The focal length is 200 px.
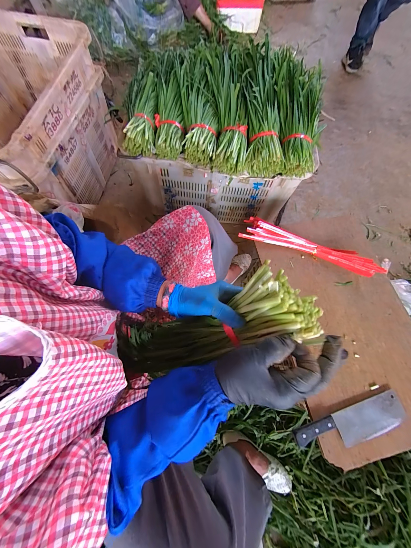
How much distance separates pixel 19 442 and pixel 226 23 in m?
2.447

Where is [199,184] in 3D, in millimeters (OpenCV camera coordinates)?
(-21, -330, 749)

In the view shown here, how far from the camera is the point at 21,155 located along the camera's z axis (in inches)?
21.36

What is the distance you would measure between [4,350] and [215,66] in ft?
2.849

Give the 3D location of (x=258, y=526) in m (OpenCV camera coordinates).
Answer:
(0.106, 0.502, 0.404)

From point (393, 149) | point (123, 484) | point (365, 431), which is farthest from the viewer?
point (393, 149)

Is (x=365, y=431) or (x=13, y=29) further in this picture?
(x=13, y=29)

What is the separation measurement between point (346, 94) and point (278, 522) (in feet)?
7.329

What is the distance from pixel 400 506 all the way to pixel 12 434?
2.627 ft

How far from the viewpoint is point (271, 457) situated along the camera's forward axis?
626mm

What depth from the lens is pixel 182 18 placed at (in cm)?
150.7

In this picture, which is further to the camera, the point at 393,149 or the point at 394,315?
the point at 393,149

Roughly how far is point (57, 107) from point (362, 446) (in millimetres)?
1234

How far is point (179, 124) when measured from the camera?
61.5 cm

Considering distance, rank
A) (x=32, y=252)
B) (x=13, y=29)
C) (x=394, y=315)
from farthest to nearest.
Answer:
(x=13, y=29) > (x=394, y=315) > (x=32, y=252)

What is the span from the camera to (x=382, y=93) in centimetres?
139.0

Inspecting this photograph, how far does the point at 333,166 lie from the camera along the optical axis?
117.6 cm

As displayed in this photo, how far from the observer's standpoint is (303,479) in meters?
0.599

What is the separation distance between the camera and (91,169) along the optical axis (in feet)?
2.844

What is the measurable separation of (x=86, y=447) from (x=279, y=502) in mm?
712

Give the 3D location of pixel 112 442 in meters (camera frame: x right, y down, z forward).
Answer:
(-0.110, 0.199, 0.239)

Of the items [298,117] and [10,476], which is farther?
[298,117]

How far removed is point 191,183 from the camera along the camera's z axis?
2.456ft
